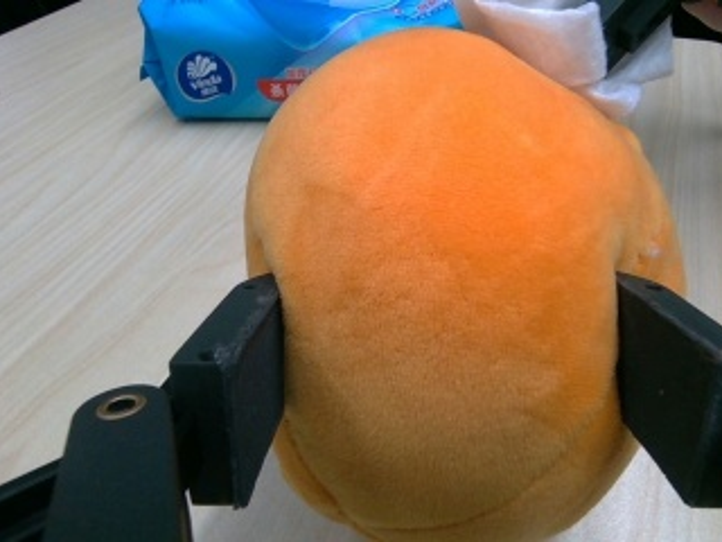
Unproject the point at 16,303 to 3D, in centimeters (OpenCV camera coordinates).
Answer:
(-14.8, 1.4, 22.3)

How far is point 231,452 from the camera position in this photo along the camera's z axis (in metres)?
0.06

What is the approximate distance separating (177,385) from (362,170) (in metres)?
0.04

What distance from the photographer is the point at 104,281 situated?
22.8cm

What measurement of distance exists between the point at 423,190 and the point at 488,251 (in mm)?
13

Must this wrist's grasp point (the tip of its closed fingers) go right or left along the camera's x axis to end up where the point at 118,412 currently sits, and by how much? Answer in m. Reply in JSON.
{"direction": "left", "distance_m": 0.044}

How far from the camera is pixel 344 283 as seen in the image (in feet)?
0.24

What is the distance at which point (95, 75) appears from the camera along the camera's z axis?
1.250 ft

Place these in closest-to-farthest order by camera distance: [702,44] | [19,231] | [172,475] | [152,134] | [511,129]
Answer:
[172,475]
[511,129]
[19,231]
[152,134]
[702,44]

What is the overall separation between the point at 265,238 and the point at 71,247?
202 millimetres

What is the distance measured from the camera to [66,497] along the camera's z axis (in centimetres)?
5.0

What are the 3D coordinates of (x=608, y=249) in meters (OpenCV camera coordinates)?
(0.042, -0.004, 0.079)

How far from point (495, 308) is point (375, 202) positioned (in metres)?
0.02

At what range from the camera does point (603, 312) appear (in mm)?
75

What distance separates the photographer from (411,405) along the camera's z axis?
70 millimetres

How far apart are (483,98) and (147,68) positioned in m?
0.28

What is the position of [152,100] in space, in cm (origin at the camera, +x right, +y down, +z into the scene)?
(-14.2, -11.7, 34.7)

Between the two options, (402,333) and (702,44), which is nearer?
(402,333)

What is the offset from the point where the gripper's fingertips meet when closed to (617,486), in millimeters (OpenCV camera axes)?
(65, 71, 36)

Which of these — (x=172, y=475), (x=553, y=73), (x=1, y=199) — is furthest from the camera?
(x=1, y=199)

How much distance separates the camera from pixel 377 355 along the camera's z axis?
0.07 meters

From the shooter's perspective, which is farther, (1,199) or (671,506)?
(1,199)

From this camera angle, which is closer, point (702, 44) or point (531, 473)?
point (531, 473)

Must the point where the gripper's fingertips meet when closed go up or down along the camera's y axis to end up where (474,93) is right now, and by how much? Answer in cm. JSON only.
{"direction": "up", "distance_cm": 2.5}

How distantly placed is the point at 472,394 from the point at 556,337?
0.01 metres

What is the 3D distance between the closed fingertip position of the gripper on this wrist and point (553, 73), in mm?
60

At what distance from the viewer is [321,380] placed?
0.250 ft
